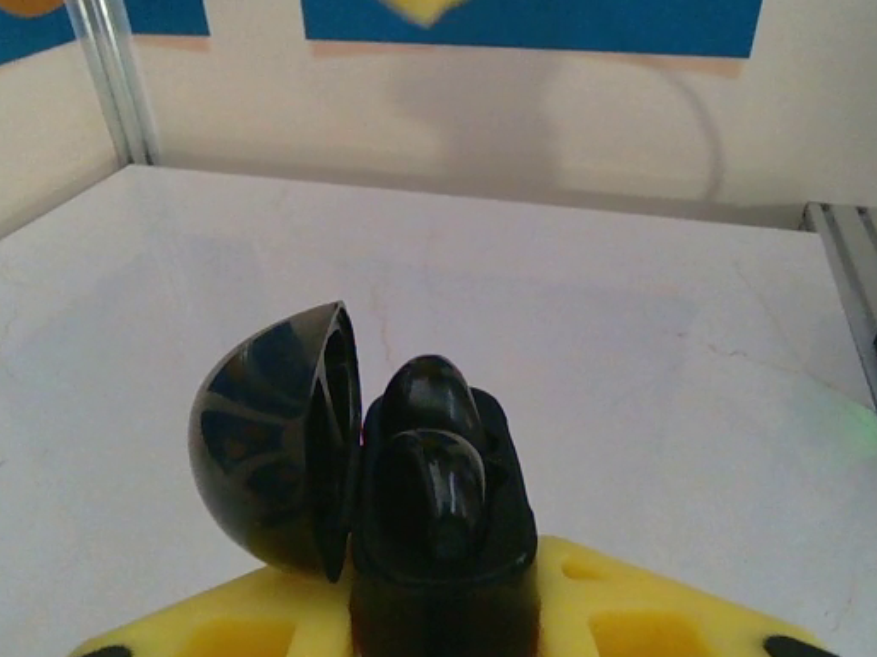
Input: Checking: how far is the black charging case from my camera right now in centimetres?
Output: About 6.3 cm.
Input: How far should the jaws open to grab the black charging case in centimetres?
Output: About 4.5 cm.
